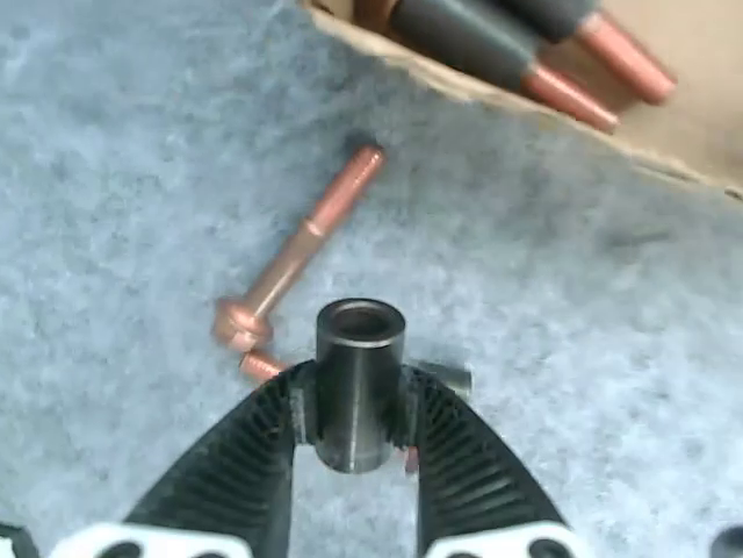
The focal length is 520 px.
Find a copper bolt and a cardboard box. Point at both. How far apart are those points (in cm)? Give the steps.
Copper bolt: at (240, 322), depth ≈ 16.3 cm
Cardboard box: at (687, 140), depth ≈ 15.0 cm
Offset in the image plane ≈ 14.1 cm
Depth offset = 16.3 − 15.0 = 1.3 cm
Total distance = √(offset in the image plane² + depth offset²) = √(14.1² + 1.3²) = 14.2 cm
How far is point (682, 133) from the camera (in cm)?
14.9
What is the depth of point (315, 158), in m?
0.158
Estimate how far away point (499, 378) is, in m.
0.177
